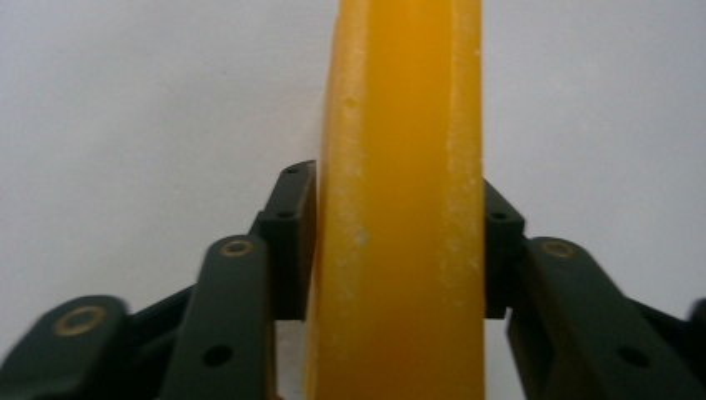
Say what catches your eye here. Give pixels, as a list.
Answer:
- block [400,200]

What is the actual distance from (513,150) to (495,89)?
27mm

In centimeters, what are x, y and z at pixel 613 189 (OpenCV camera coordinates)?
(10.7, -0.5, 14.7)

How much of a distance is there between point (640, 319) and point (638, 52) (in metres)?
0.155

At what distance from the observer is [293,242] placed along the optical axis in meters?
0.080

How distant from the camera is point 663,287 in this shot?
5.61 inches

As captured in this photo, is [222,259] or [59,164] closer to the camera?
[222,259]

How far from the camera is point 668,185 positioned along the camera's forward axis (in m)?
0.151

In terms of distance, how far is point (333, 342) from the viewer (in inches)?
2.60

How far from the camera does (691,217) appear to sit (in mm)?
149

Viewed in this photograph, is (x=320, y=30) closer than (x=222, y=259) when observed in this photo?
No

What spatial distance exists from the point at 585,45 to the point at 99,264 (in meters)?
0.209

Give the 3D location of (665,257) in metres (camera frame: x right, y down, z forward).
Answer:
(0.126, 0.023, 0.145)

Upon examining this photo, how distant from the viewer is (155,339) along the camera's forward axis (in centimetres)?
6.8

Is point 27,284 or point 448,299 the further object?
point 27,284

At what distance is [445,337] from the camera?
6.7cm

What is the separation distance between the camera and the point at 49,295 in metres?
0.116

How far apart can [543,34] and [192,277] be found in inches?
6.73
